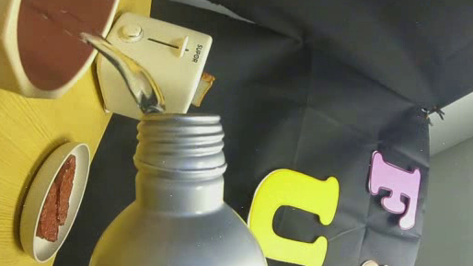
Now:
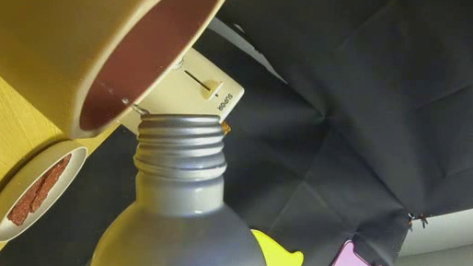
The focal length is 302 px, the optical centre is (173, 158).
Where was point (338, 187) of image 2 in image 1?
[343, 104]
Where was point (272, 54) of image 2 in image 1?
[230, 2]
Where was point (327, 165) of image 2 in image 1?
[324, 87]
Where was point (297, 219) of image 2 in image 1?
[317, 146]
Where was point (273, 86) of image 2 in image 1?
[243, 29]
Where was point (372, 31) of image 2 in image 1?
out of view
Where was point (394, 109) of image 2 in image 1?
[364, 15]
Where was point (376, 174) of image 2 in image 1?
[375, 82]
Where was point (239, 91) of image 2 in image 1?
[207, 40]
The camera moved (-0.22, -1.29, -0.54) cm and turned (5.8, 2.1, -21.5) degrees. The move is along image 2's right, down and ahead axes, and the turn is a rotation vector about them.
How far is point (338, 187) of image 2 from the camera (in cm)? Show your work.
Match in image 1: (343, 104)
Lens distortion: too large to triangulate
Depth by eye ≈ 95.7 cm
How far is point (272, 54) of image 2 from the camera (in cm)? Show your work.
Match in image 1: (230, 2)
Lens distortion: too large to triangulate
Depth by eye ≈ 91.0 cm
